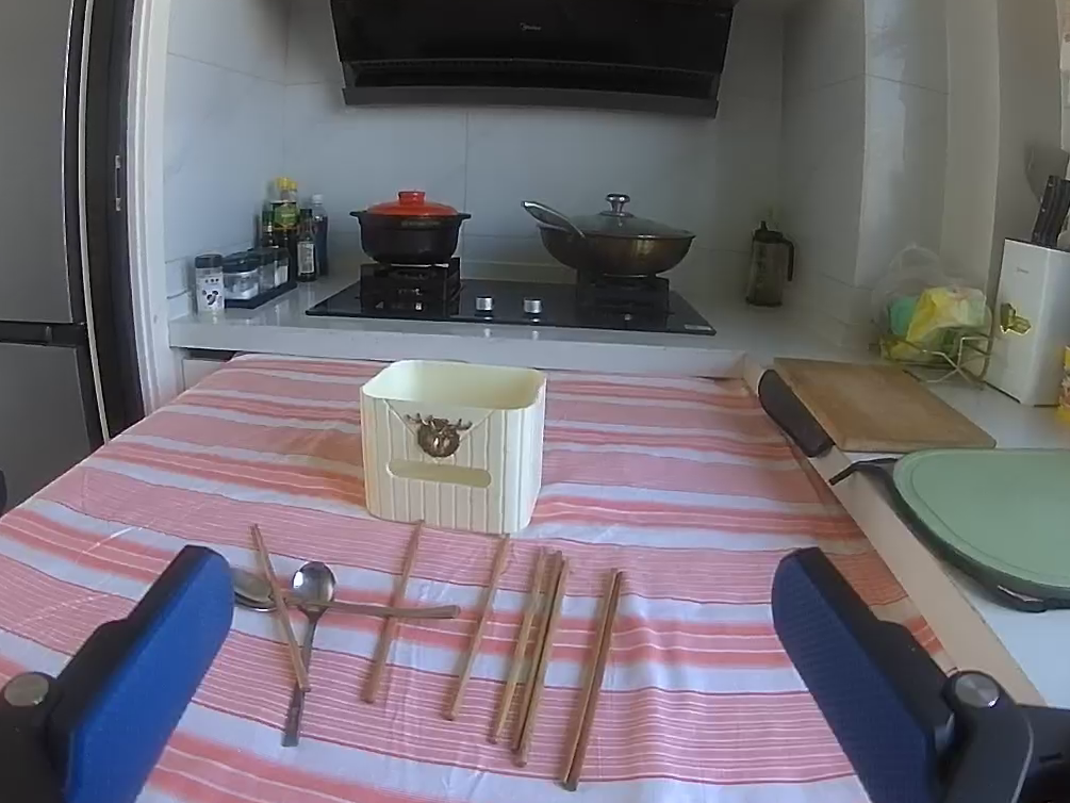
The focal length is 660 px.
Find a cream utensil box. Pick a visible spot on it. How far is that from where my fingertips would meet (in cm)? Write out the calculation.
Where the fingertips would meet: pixel (505, 535), depth ≈ 12.9 cm
Cream utensil box: pixel (455, 438), depth ≈ 56.8 cm
Forward = object depth - fingertip depth = 56.8 - 12.9 = 43.9 cm
Right of the fingertips ≈ -4.0 cm
Down from the fingertips ≈ 3.6 cm
Total distance = √(forward² + right² + down²) = √(43.9² + (-4.0)² + 3.6²) = 44.2 cm
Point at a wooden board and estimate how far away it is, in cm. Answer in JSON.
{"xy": [862, 405], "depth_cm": 71.9}
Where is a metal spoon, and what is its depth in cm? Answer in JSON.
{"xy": [312, 587], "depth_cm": 46.9}
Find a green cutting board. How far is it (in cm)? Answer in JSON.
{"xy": [1046, 524], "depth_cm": 42.2}
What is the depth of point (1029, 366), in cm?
76.6
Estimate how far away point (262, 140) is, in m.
1.453
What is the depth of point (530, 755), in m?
0.337
